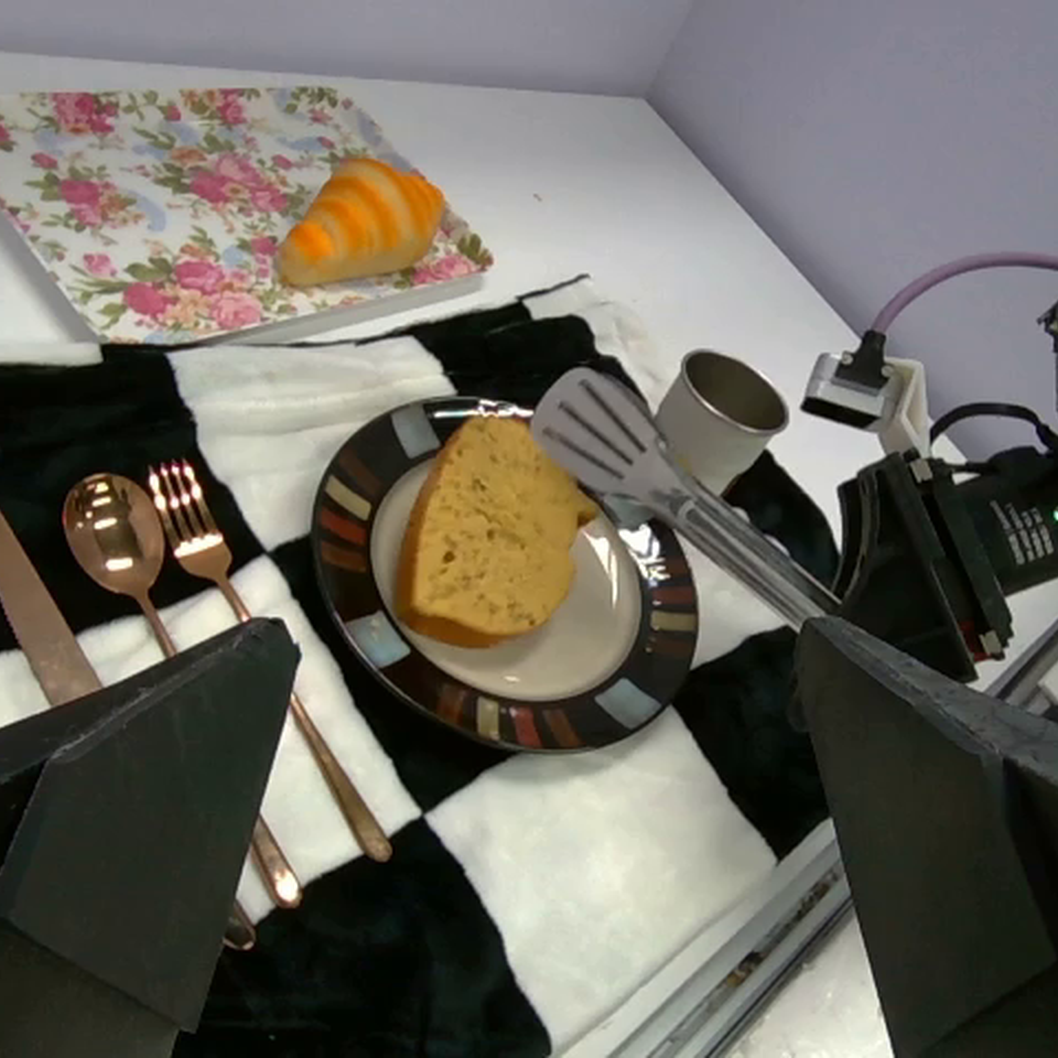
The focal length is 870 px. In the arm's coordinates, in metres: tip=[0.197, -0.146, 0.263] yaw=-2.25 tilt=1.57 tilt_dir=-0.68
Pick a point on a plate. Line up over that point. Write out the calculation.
Plate: pixel (576, 684)
Going straight down, the gripper lands at: (282, 956)
Error right in the image ≈ 0.122 m
Error up in the image ≈ 0.143 m
Image right, in the arm's axes = (cos(yaw), sin(yaw)) = (cos(-2.25), sin(-2.25)) = (-0.628, -0.778)
Image up, in the arm's axes = (-sin(yaw), cos(yaw)) = (0.778, -0.628)
Move = error right × image right + error up × image up = 0.122 × (-0.628, -0.778) + 0.143 × (0.778, -0.628) = (0.035, -0.185) m
Goal = tip + move = (0.197, -0.146) + (0.035, -0.185) = (0.232, -0.331) m
Length of the move = √(0.035² + (-0.185)²) = 0.188 m
Lined up to begin with (within 0.02 m)? 0.188 ≥ 0.02, so no
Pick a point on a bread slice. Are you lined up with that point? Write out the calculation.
Bread slice: pixel (497, 516)
Going straight down, the gripper lands at: (282, 956)
Error right in the image ≈ 0.061 m
Error up in the image ≈ 0.213 m
Image right, in the arm's axes = (cos(yaw), sin(yaw)) = (cos(-2.25), sin(-2.25)) = (-0.628, -0.778)
Image up, in the arm's axes = (-sin(yaw), cos(yaw)) = (0.778, -0.628)
Move = error right × image right + error up × image up = 0.061 × (-0.628, -0.778) + 0.213 × (0.778, -0.628) = (0.127, -0.181) m
Goal = tip + move = (0.197, -0.146) + (0.127, -0.181) = (0.324, -0.327) m
Length of the move = √(0.127² + (-0.181)²) = 0.221 m
Lined up (within 0.02 m)? 0.221 ≥ 0.02, so no
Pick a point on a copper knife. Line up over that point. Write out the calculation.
Copper knife: pixel (56, 660)
Going straight down, the gripper lands at: (282, 956)
Error right in the image ≈ -0.111 m
Error up in the image ≈ 0.098 m
Image right, in the arm's axes = (cos(yaw), sin(yaw)) = (cos(-2.25), sin(-2.25)) = (-0.628, -0.778)
Image up, in the arm's axes = (-sin(yaw), cos(yaw)) = (0.778, -0.628)
Move = error right × image right + error up × image up = -0.111 × (-0.628, -0.778) + 0.098 × (0.778, -0.628) = (0.146, 0.025) m
Goal = tip + move = (0.197, -0.146) + (0.146, 0.025) = (0.343, -0.121) m
Length of the move = √(0.146² + 0.025²) = 0.148 m
Lined up to begin with (within 0.02 m)? 0.148 ≥ 0.02, so no
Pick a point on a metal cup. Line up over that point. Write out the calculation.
Metal cup: pixel (717, 417)
Going straight down, the gripper lands at: (282, 956)
Error right in the image ≈ 0.181 m
Error up in the image ≈ 0.300 m
Image right, in the arm's axes = (cos(yaw), sin(yaw)) = (cos(-2.25), sin(-2.25)) = (-0.628, -0.778)
Image up, in the arm's axes = (-sin(yaw), cos(yaw)) = (0.778, -0.628)
Move = error right × image right + error up × image up = 0.181 × (-0.628, -0.778) + 0.300 × (0.778, -0.628) = (0.120, -0.329) m
Goal = tip + move = (0.197, -0.146) + (0.120, -0.329) = (0.317, -0.475) m
Length of the move = √(0.120² + (-0.329)²) = 0.350 m
Lined up to begin with (within 0.02 m)? 0.350 ≥ 0.02, so no
